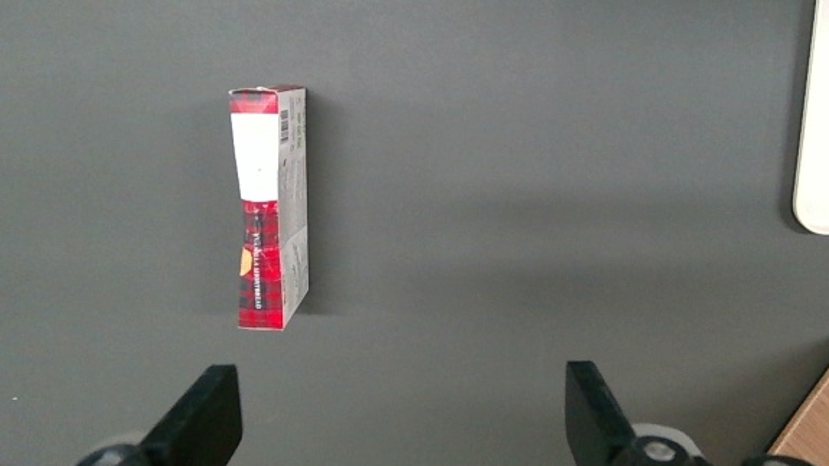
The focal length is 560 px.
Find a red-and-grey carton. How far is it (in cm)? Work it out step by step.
Pixel: (270, 205)
Edge pixels: (266, 89), (274, 330)
Size in the image = sqrt((274 - 266)^2 + (330 - 89)^2) = 241 px
Physical size: about 19.7 cm
Depth = focal length * physical size / size in the image = 560 * 19.7 / 241 = 45.8 cm
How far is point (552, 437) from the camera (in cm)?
61.2
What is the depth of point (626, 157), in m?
0.537
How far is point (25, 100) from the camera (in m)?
0.519
